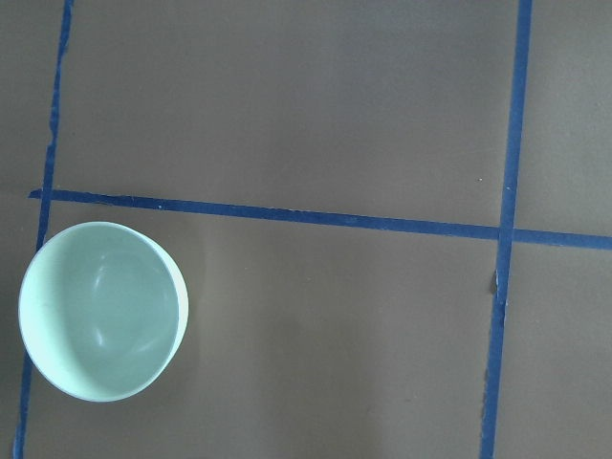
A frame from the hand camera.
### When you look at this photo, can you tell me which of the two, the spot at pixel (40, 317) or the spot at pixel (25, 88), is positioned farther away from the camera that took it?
The spot at pixel (25, 88)

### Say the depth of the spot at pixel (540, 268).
342 millimetres

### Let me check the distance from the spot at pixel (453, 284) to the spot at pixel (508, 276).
42 millimetres

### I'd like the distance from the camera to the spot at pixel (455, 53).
357 millimetres

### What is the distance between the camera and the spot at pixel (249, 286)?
377 millimetres

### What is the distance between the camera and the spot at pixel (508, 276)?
346 millimetres

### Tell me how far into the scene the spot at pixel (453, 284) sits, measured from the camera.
352 millimetres

